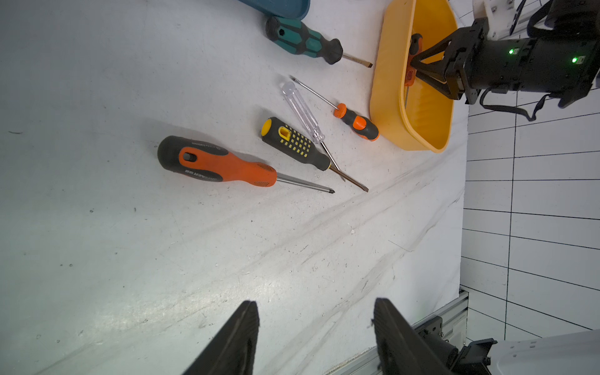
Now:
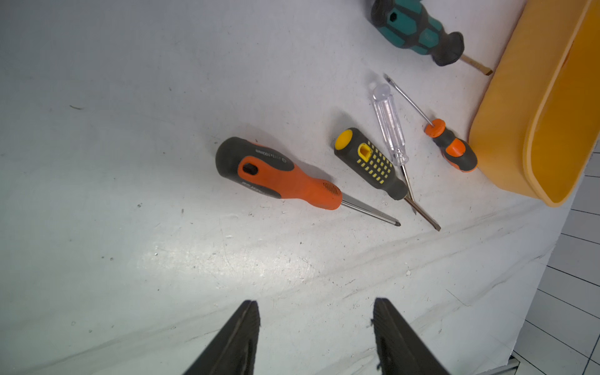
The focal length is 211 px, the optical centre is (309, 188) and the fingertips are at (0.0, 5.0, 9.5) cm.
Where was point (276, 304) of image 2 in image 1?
[241, 279]
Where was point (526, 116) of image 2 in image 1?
[397, 89]
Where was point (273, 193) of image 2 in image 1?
[215, 176]
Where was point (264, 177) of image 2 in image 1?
[203, 162]
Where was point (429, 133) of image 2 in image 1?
[336, 115]
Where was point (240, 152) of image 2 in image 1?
[177, 145]
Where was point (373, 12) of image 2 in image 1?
[267, 31]
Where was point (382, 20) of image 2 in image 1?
[274, 35]
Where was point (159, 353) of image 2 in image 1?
[134, 349]
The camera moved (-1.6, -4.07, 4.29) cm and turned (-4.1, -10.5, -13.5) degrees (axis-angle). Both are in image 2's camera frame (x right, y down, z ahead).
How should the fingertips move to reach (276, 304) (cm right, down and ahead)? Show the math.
Same point in image 1: (241, 279)
Lens distortion: small
Corrected for the turn = (241, 279) rotated by (4.1, 10.5, 13.5) degrees = (267, 245)
Disparity in y = 245 - 304 = -59 px
Pixels from centre = 245 - 188 = 57 px
Depth = (focal length * move down - pixels from centre * move ahead) / disparity = (211 * (-4.07) - 57 * 4.29) / (-59) = (-858.77 - 244.53) / (-59) = -1103.3 / (-59) = 18.7 cm
Right of the camera ≈ -3.0 cm
Down from the camera ≈ 9.7 cm
Offset = (right, down, depth) - fingertips = (-3.0, 9.7, 18.7) - (0.0, 5.0, 9.5) = (-3.0, 4.7, 9.2) cm
Between the fingers? no
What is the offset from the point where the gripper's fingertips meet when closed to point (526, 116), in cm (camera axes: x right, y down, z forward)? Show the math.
Same point in image 1: (397, 89)
Lens distortion: small, but non-square pixels can throw off triangulation
Depth ≈ 20.4 cm
Right of the camera ≈ 21.0 cm
Down from the camera ≈ -6.5 cm
Offset = (right, down, depth) - fingertips = (21.0, -6.5, 20.4) - (0.0, 5.0, 9.5) = (21.0, -11.5, 10.9) cm
Between the fingers? no
